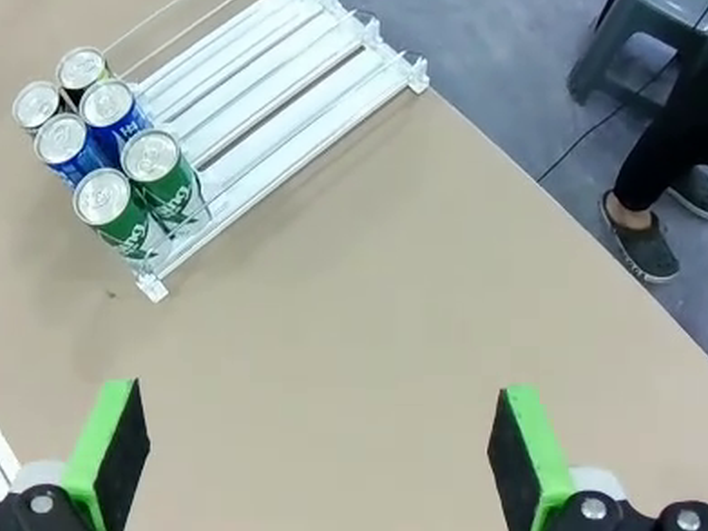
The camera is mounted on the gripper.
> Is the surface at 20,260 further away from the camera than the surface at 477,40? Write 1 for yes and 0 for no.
0
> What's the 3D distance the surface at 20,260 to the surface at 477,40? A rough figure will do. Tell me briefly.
The Euclidean distance from the surface at 20,260 to the surface at 477,40 measures 58 inches.
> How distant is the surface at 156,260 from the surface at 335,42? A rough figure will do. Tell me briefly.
A string stretched from the surface at 335,42 to the surface at 156,260 would measure 13 inches.
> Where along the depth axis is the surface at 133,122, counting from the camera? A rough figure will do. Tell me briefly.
From where the picture was taken, the surface at 133,122 is about 22 inches away.
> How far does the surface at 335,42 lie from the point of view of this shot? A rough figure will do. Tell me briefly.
The surface at 335,42 has a depth from the camera of 28 inches.
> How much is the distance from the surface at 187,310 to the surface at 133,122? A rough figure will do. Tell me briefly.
Measured point to point, the surface at 187,310 and the surface at 133,122 are 8 inches apart.
